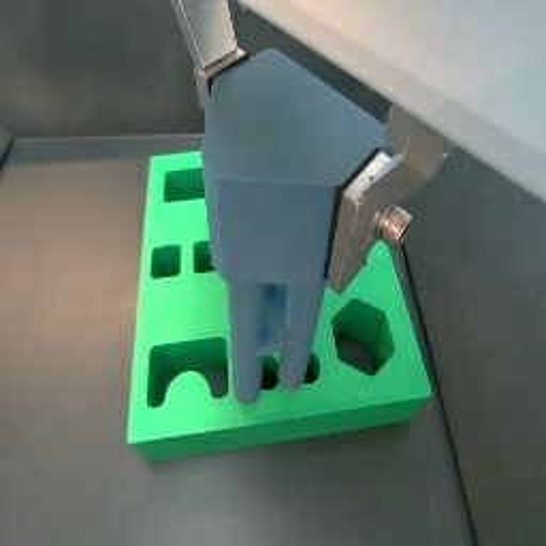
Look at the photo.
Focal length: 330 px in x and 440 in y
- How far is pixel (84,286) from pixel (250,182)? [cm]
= 30.8
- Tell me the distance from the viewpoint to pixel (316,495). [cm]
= 26.8
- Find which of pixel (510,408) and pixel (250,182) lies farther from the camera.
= pixel (510,408)
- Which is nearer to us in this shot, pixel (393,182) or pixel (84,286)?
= pixel (393,182)
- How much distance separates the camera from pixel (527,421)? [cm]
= 24.5
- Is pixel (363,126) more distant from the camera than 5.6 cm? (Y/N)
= Y
